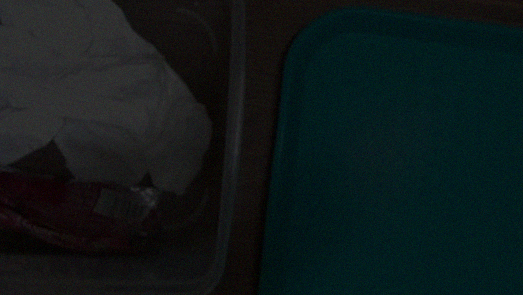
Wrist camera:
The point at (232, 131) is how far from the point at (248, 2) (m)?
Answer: Roughly 0.132 metres
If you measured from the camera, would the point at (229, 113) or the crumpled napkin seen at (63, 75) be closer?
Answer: The point at (229, 113)
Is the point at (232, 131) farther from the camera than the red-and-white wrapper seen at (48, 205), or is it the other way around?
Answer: The red-and-white wrapper seen at (48, 205)
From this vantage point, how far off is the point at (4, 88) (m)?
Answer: Roughly 0.320 metres
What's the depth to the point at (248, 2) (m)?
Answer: Roughly 0.343 metres
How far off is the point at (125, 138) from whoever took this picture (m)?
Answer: Roughly 0.327 metres
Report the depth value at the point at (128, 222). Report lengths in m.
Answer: Roughly 0.331 metres
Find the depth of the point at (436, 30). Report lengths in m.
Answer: Roughly 0.328 metres
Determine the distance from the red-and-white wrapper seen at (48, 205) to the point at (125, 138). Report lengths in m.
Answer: Roughly 0.062 metres
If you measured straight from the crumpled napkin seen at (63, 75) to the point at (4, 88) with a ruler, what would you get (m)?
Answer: Roughly 0.039 metres
